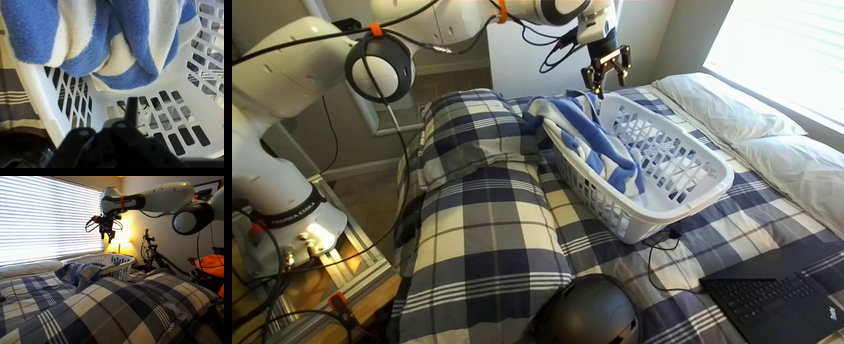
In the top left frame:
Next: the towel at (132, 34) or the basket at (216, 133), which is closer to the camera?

the towel

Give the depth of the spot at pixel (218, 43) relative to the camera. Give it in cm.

52.2cm

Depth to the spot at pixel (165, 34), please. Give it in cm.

36.0cm

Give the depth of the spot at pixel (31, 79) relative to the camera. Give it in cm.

30.5cm

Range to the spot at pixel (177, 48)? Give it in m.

0.402m

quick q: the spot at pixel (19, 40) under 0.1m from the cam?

no

